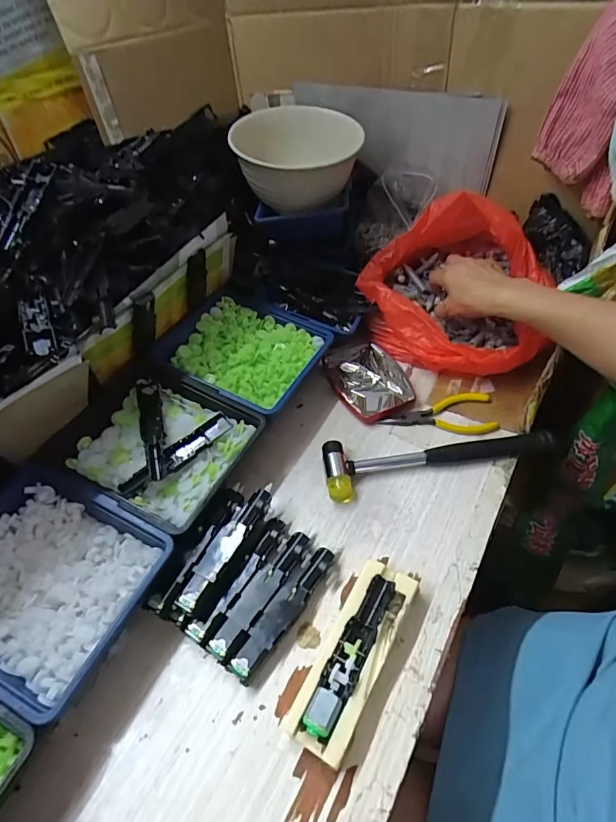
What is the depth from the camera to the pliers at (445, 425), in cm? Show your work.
Edges: (380, 422), (497, 422)
True size across the line of sight ≈ 12.9 cm
Apparent size = 497 − 380 = 117 px
Focal length ≈ 450 px
Distance from the camera = focal length × true size ÷ apparent size = 450 × 12.9 ÷ 117 = 49.6 cm
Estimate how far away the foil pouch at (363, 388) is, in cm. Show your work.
Edges: (344, 346), (390, 417)
True size across the line of sight ≈ 10.2 cm
Apparent size = √((390 − 344)² + (417 − 346)²) = 85 px
Distance from the camera = focal length × true size ÷ apparent size = 450 × 10.2 ÷ 85 = 54.0 cm
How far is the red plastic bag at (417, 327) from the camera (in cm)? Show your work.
Edges: (357, 284), (553, 284)
True size across the line of sight ≈ 24.0 cm
Apparent size = 553 − 357 = 196 px
Distance from the camera = focal length × true size ÷ apparent size = 450 × 24.0 ÷ 196 = 55.1 cm
